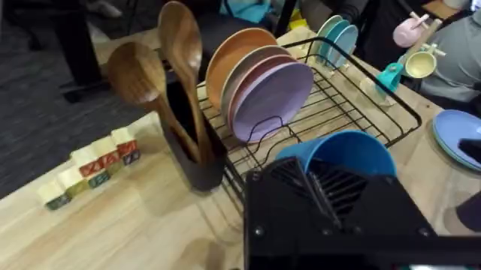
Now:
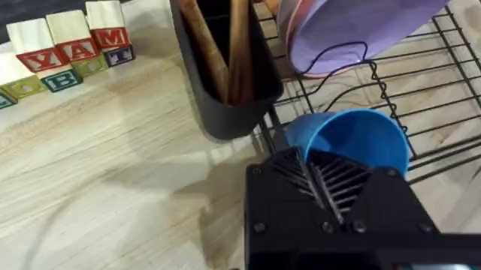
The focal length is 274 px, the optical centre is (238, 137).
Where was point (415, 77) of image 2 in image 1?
[322, 127]
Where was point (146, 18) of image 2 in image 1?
[143, 131]
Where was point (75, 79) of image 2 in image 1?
[106, 177]
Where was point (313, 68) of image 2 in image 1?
[251, 137]
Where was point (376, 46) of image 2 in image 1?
[286, 116]
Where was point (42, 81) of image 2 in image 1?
[89, 182]
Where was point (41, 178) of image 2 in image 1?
[94, 242]
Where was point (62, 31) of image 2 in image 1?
[101, 149]
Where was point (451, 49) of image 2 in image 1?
[339, 105]
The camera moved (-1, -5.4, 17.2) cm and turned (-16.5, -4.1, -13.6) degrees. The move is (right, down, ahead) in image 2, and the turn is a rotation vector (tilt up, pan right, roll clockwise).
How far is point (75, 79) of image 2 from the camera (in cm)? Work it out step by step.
Match in image 1: (106, 177)
Lens distortion: small
Without the rotation = (106, 177) rotated by (16.5, 4.1, 13.6) degrees = (131, 69)
Parallax in x = 131 - 75 = 56 px
Pixels from centre = 131 - 238 = -107 px
Depth = (focal length * move right - pixels from centre * move ahead) / parallax = (274 * (-1) - (-107) * 17.2) / 56 = (-274 - (-1840.4)) / 56 = 1566.4 / 56 = 28.0 cm
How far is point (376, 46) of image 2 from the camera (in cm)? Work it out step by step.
Match in image 1: (286, 116)
Lens distortion: small
Without the rotation = (286, 116) rotated by (16.5, 4.1, 13.6) degrees = (324, 48)
Parallax in x = 324 - 376 = -52 px
Pixels from centre = 324 - 238 = 86 px
Depth = (focal length * move right - pixels from centre * move ahead) / parallax = (274 * (-1) - 86 * 17.2) / (-52) = (-274 - 1479.2) / (-52) = -1753.2 / (-52) = 33.7 cm
